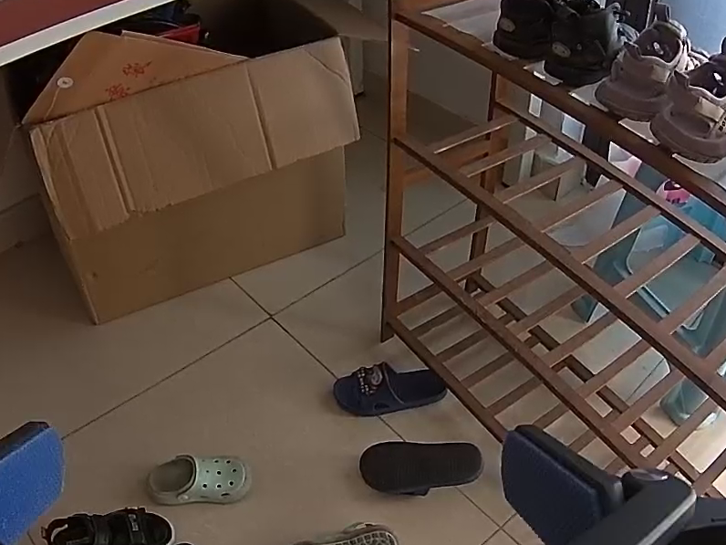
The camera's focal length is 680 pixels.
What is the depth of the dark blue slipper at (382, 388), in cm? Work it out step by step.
Physical size ≈ 19.1 cm
Endpoints: (336, 397), (439, 377)
Apparent size = √((439 − 336)² + (397 − 377)²) = 105 px
Distance from the camera = focal length × physical size ÷ apparent size = 680 × 19.1 ÷ 105 = 123.7 cm
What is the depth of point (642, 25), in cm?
130.3
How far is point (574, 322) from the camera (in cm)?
130.7
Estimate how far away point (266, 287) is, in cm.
145.7
